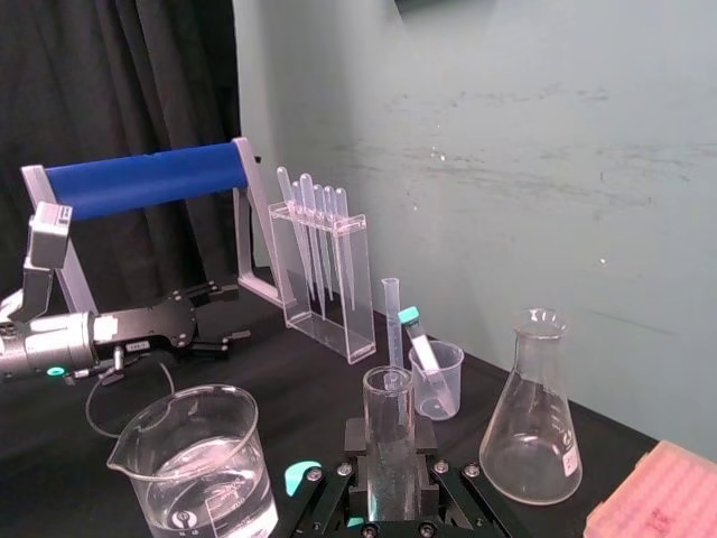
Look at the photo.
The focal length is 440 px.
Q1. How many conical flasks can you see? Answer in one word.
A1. One

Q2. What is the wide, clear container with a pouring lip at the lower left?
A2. A glass beaker

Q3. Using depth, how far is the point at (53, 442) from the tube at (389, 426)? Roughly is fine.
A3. 504 mm

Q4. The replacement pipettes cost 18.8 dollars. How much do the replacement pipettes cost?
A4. 18.8 dollars

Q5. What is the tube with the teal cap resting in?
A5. A small clear plastic cup

